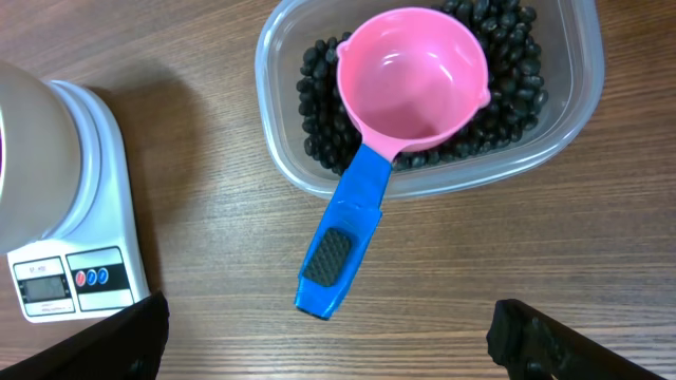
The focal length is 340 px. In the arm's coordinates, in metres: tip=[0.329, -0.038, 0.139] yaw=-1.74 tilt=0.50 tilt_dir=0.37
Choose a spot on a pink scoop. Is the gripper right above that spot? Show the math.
Pink scoop: pixel (412, 64)
Where the gripper would land: (393, 238)
Gap right in the image ≈ 0.014 m
Gap up in the image ≈ 0.106 m
Image right, in the arm's axes = (cos(yaw), sin(yaw)) = (cos(-1.74), sin(-1.74)) = (-0.168, -0.986)
Image up, in the arm's axes = (-sin(yaw), cos(yaw)) = (0.986, -0.168)
Move = gap right · image right + gap up · image up = 0.014 · (-0.168, -0.986) + 0.106 · (0.986, -0.168) = (0.102, -0.032) m
New position = tip + move = (0.329, -0.038) + (0.102, -0.032) = (0.431, -0.070) m
Distance to move = √(0.102² + (-0.032)²) = 0.107 m
Lined up (within 0.02 m)? 0.107 ≥ 0.02, so no
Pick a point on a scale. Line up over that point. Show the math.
Scale: pixel (78, 276)
Where the gripper would land: (393, 238)
Gap right in the image ≈ -0.279 m
Gap up in the image ≈ -0.046 m
Image right, in the arm's axes = (cos(yaw), sin(yaw)) = (cos(-1.74), sin(-1.74)) = (-0.168, -0.986)
Image up, in the arm's axes = (-sin(yaw), cos(yaw)) = (0.986, -0.168)
Move = gap right · image right + gap up · image up = -0.279 · (-0.168, -0.986) + (-0.046) · (0.986, -0.168) = (0.002, 0.283) m
New position = tip + move = (0.329, -0.038) + (0.002, 0.283) = (0.331, 0.245) m
Distance to move = √(0.002² + 0.283²) = 0.283 m
Lined up before moving (within 0.02 m)? 0.283 ≥ 0.02, so no
